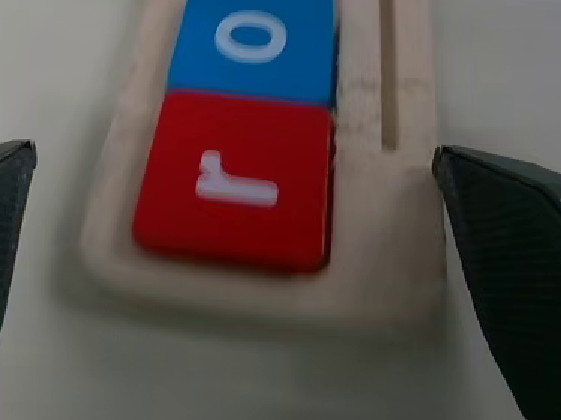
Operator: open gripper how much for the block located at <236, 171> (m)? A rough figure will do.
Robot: About 0.03 m across.
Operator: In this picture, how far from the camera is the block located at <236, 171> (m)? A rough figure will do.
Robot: Its depth is about 0.10 m.
